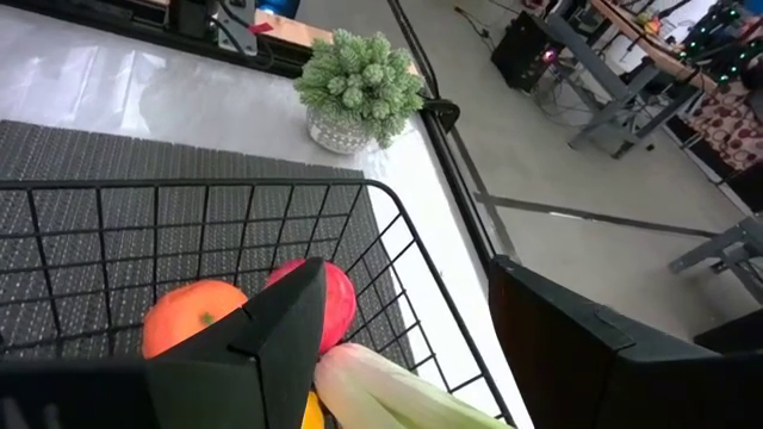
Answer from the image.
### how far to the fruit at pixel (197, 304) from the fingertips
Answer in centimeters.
19.6 cm.

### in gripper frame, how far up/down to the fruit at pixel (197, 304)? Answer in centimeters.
Down by 8.9 cm.

